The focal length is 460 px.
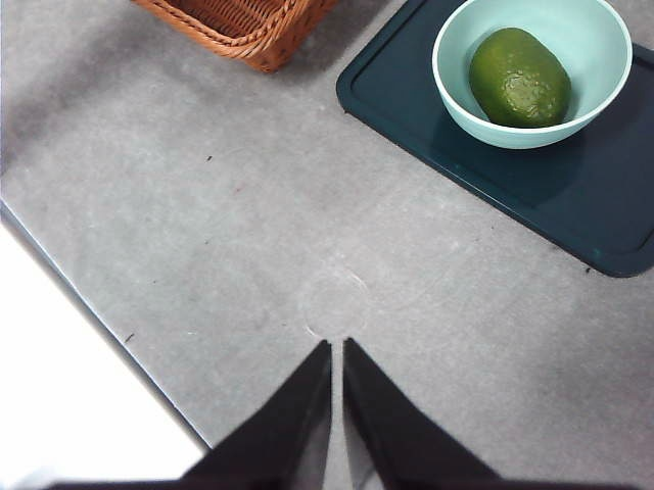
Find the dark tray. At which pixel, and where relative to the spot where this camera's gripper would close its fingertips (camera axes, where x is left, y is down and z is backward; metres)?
(573,193), offset (-0.163, -0.064, -0.196)

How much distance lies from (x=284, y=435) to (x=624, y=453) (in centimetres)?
27.4

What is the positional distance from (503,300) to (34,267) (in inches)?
14.80

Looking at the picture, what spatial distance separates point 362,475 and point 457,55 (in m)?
0.31

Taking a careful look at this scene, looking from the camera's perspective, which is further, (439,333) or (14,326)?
(14,326)

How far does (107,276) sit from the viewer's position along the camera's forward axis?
374 millimetres

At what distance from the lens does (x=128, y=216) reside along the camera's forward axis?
1.279 feet

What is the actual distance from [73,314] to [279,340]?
0.17m

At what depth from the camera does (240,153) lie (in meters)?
0.39

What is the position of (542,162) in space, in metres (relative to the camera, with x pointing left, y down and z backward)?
(-0.148, -0.058, -0.332)

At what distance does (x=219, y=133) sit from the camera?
1.312ft

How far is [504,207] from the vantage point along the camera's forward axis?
1.063 ft

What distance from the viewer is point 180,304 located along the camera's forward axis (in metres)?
0.35

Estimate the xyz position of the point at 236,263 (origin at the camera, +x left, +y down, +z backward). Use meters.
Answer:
(0.076, 0.016, -0.355)

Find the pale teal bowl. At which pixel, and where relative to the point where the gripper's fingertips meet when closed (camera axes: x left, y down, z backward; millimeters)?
(466, 97), offset (-94, -136, -212)

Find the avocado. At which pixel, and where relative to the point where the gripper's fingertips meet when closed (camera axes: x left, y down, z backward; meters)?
(519, 78), offset (-0.118, -0.137, -0.176)

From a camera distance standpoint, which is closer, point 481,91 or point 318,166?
point 481,91

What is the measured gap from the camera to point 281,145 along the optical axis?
0.38 metres

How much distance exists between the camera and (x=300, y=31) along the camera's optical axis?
388mm

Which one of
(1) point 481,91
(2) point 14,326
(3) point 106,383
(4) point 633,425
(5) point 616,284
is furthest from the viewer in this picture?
(2) point 14,326
